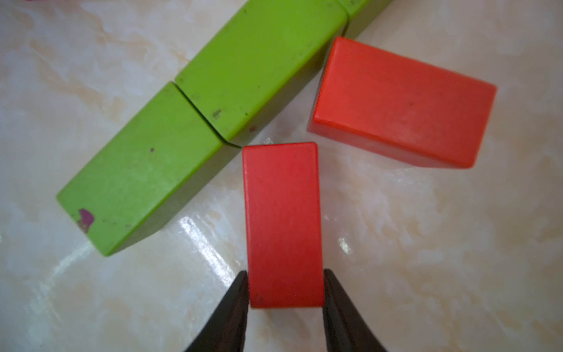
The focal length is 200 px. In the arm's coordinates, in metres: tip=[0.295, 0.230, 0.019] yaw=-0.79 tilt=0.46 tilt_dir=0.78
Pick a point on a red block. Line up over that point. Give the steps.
Red block: pixel (284, 247)
Spot straight below the gripper: (283, 283)
Error right in the picture ≈ 0.001 m
Error up in the picture ≈ 0.023 m
Picture right, in the arm's axes = (cos(yaw), sin(yaw)) = (cos(-0.79), sin(-0.79)) = (0.704, -0.710)
Picture up, in the arm's axes = (-sin(yaw), cos(yaw)) = (0.710, 0.704)
Move = error right × picture right + error up × picture up = 0.001 × (0.704, -0.710) + 0.023 × (0.710, 0.704) = (0.017, 0.015) m
Goal = tip + move = (0.295, 0.230) + (0.017, 0.015) = (0.312, 0.245) m
Length of the move = √(0.017² + 0.015²) = 0.023 m
Lined up before the move (within 0.02 m)? 0.023 ≥ 0.02, so no
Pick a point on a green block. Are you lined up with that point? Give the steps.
Green block: pixel (167, 153)
Spot straight below the gripper: (283, 283)
Error right in the picture ≈ -0.043 m
Error up in the picture ≈ 0.056 m
Picture right, in the arm's axes = (cos(yaw), sin(yaw)) = (cos(-0.79), sin(-0.79)) = (0.704, -0.710)
Picture up, in the arm's axes = (-sin(yaw), cos(yaw)) = (0.710, 0.704)
Move = error right × picture right + error up × picture up = -0.043 × (0.704, -0.710) + 0.056 × (0.710, 0.704) = (0.009, 0.070) m
Goal = tip + move = (0.295, 0.230) + (0.009, 0.070) = (0.304, 0.300) m
Length of the move = √(0.009² + 0.070²) = 0.071 m
Lined up (within 0.02 m)? 0.071 ≥ 0.02, so no
